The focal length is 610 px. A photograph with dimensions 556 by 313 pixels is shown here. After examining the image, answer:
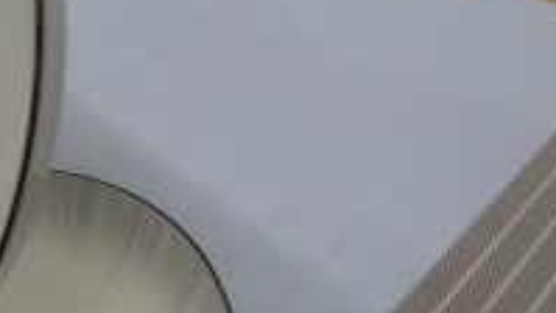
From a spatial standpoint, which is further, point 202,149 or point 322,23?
point 322,23

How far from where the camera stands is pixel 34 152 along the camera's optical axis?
117 mm

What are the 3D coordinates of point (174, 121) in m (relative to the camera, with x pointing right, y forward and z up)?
(-0.056, 0.321, 0.019)

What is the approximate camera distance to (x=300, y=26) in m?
0.41

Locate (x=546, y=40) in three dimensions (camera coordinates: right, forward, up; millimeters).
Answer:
(165, 393, 72)

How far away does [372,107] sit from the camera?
33.3 centimetres

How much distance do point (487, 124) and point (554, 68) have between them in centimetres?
7.6

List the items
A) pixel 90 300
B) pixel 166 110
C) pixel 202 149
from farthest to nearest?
pixel 166 110, pixel 202 149, pixel 90 300

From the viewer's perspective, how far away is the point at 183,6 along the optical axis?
0.43 metres

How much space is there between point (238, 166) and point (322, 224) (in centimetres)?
5.4

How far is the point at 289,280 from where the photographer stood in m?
0.24

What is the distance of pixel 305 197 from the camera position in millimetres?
277

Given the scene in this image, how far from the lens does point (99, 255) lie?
21.9 cm

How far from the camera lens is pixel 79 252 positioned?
0.728 ft

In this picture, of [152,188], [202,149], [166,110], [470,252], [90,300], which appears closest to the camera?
[90,300]

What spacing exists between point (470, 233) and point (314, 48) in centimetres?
16.7

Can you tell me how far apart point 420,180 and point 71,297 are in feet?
0.54

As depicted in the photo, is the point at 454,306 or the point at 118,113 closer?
the point at 454,306

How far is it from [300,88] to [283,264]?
132 millimetres

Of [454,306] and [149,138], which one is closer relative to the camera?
[454,306]

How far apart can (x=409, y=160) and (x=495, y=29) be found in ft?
0.51

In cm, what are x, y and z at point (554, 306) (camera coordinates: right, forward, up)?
(10.2, 23.4, -5.5)

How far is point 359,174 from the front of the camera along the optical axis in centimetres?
29.1
